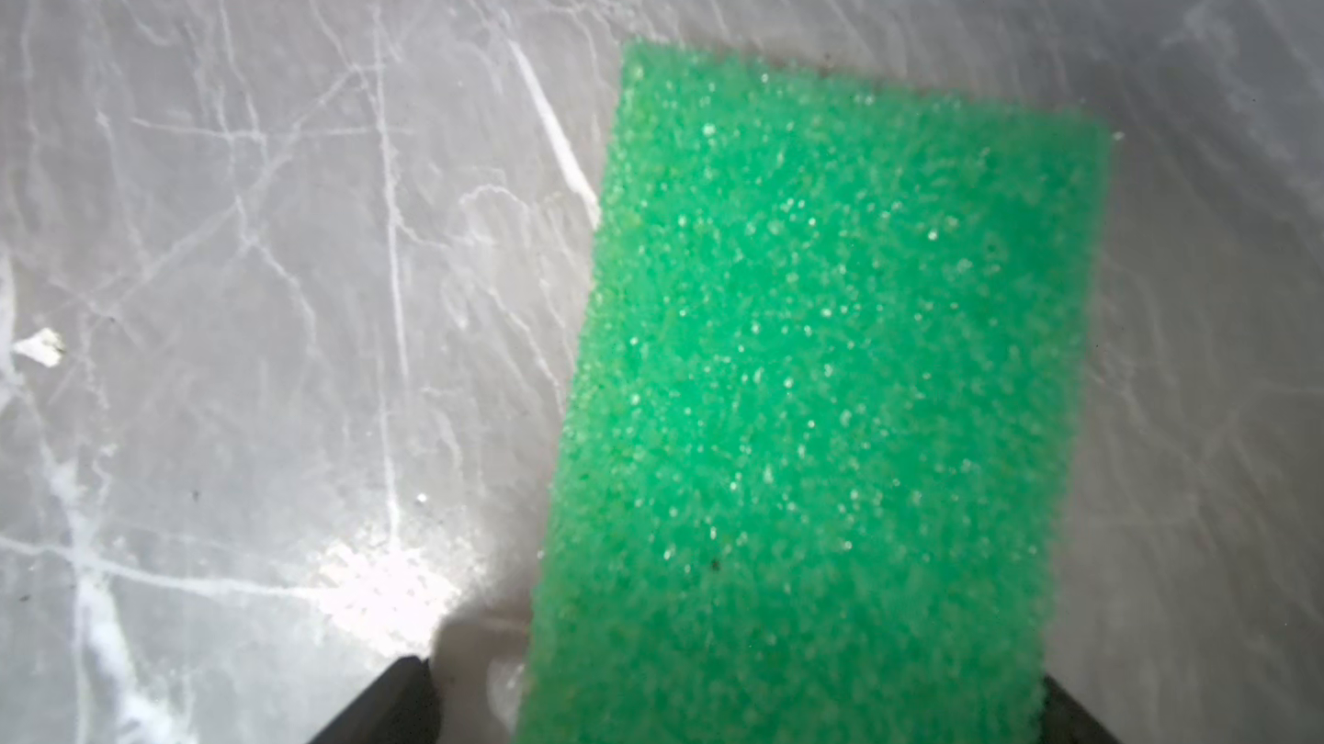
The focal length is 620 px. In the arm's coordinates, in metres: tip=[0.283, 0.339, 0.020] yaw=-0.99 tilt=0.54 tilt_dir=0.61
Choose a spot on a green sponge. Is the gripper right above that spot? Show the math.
Green sponge: pixel (814, 423)
Going straight down, the gripper lands at: (715, 672)
Gap right in the image ≈ 0.013 m
Gap up in the image ≈ 0.038 m
Image right, in the arm's axes = (cos(yaw), sin(yaw)) = (cos(-0.99), sin(-0.99)) = (0.549, -0.836)
Image up, in the arm's axes = (-sin(yaw), cos(yaw)) = (0.836, 0.549)
Move = gap right × image right + gap up × image up = 0.013 × (0.549, -0.836) + 0.038 × (0.836, 0.549) = (0.039, 0.010) m
New position = tip + move = (0.283, 0.339) + (0.039, 0.010) = (0.322, 0.349) m
Distance to move = √(0.039² + 0.010²) = 0.040 m
Lined up (within 0.02 m)? 0.040 ≥ 0.02, so no
